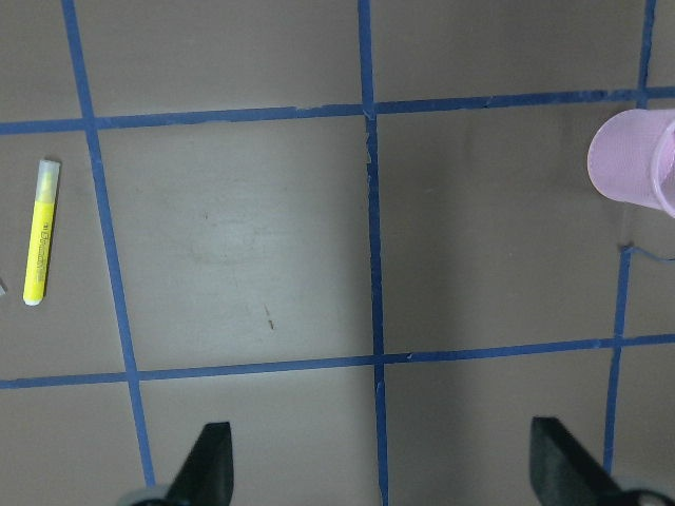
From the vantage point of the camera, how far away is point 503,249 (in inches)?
18.17

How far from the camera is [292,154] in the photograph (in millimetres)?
431

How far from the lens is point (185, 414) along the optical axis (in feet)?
1.609

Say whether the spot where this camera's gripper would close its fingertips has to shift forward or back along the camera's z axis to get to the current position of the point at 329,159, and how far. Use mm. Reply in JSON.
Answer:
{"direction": "forward", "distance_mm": 273}

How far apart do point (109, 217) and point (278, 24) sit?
22.4 centimetres

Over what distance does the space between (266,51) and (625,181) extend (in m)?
0.311

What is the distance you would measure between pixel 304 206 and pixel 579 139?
254 millimetres

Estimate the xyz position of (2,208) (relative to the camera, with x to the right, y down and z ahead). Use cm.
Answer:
(-29.9, -4.1, 43.1)

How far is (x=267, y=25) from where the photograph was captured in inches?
15.89

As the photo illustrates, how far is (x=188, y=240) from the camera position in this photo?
44.6cm

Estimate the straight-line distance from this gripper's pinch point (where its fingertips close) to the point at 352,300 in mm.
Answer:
308

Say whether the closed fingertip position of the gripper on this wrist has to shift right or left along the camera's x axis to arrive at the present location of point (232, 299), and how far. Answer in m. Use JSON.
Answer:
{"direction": "left", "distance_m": 0.114}

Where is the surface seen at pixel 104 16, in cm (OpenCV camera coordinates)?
(-19.1, -19.4, 39.6)

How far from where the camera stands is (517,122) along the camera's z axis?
17.03 inches

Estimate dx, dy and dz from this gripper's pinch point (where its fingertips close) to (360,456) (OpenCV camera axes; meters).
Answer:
(0.008, 0.154, 0.352)

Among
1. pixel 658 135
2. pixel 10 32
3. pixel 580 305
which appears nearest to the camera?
pixel 658 135

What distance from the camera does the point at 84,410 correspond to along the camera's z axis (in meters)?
0.484

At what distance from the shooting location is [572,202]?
17.83 inches

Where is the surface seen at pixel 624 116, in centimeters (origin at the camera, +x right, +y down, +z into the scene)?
(24.5, -12.0, 42.1)

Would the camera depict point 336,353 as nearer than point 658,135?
No

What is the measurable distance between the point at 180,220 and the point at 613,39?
0.409 metres

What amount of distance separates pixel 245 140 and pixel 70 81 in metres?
0.151

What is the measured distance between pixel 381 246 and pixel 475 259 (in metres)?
0.091

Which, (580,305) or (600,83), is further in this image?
(580,305)

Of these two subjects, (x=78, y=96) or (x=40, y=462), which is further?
(x=40, y=462)

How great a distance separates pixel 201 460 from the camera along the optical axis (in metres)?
0.122

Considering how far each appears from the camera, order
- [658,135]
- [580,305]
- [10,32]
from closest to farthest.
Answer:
[658,135] → [10,32] → [580,305]
